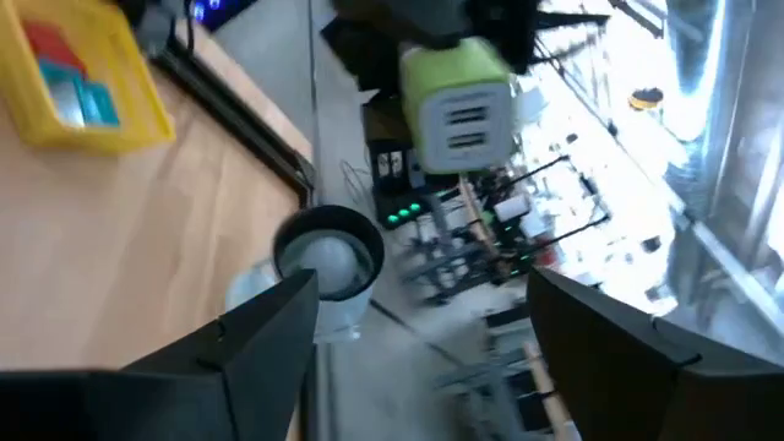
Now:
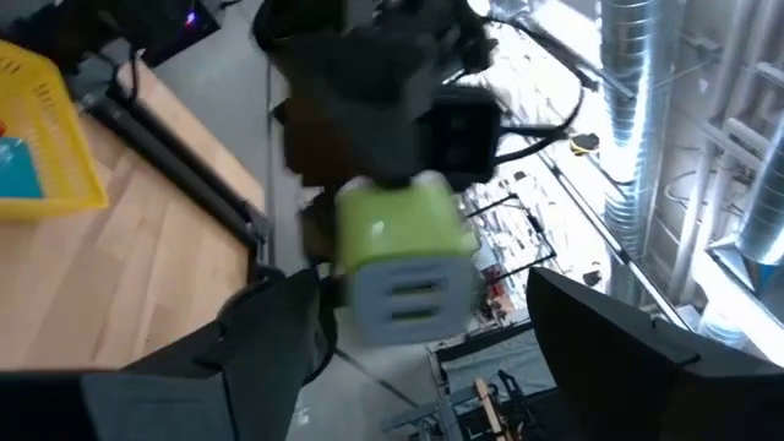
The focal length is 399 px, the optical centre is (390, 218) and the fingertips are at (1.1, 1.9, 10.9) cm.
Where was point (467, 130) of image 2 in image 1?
[505, 21]
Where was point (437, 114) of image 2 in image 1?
[477, 6]
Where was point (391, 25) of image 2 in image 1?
out of view
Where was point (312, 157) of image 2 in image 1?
[367, 63]
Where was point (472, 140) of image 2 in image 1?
[510, 30]
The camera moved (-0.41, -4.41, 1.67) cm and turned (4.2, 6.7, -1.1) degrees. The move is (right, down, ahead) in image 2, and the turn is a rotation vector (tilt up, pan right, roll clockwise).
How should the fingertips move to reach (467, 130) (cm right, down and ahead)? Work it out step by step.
Match in image 1: (505, 21)
Lens distortion: small
Corrected for the turn = (505, 21) rotated by (-4.2, -6.7, 1.1) degrees = (456, 62)
Parallax in y = 62 - 130 = -68 px
Pixels from centre = 62 - 218 = -156 px
Depth = (focal length * move down - pixels from centre * move ahead) / parallax = (399 * (-4.41) - (-156) * 1.67) / (-68) = (-1759.59 - (-260.52)) / (-68) = -1499.07 / (-68) = 22.0 cm
Right of the camera = (x - centre x) * depth / focal length = (467 - 390) * 22.0 / 399 = 4.2 cm
Down from the camera = (y - centre y) * depth / focal length = (130 - 218) * 22.0 / 399 = -4.9 cm
From the fingertips = (right, down, depth) - fingertips = (4.2, -4.9, 22.0) - (1.1, 1.9, 10.9) = (3.1, -6.8, 11.1) cm
Between the fingers? no
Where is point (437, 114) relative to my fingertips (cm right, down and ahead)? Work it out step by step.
Match in image 1: (477, 6)
Lens distortion: small
Corrected for the turn = (477, 6) rotated by (-4.2, -6.7, 1.1) degrees = (431, 47)
Parallax in y = 47 - 114 = -67 px
Pixels from centre = 47 - 218 = -171 px
Depth = (focal length * move down - pixels from centre * move ahead) / parallax = (399 * (-4.41) - (-171) * 1.67) / (-67) = (-1759.59 - (-285.57)) / (-67) = -1474.02 / (-67) = 22.0 cm
Right of the camera = (x - centre x) * depth / focal length = (437 - 390) * 22.0 / 399 = 2.6 cm
Down from the camera = (y - centre y) * depth / focal length = (114 - 218) * 22.0 / 399 = -5.7 cm
From the fingertips = (right, down, depth) - fingertips = (2.6, -5.7, 22.0) - (1.1, 1.9, 10.9) = (1.5, -7.6, 11.1) cm
Between the fingers? no
